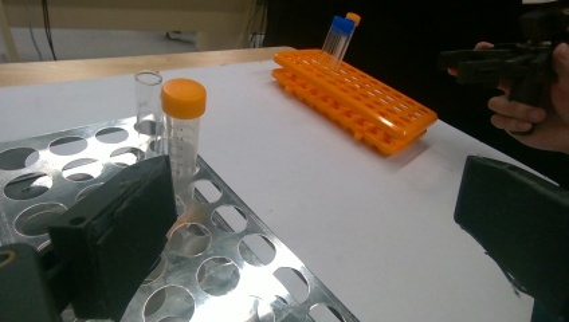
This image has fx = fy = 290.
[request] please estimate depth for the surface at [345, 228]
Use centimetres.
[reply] 27.2
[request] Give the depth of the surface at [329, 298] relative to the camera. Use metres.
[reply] 0.136
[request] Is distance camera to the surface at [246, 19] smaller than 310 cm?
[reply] yes
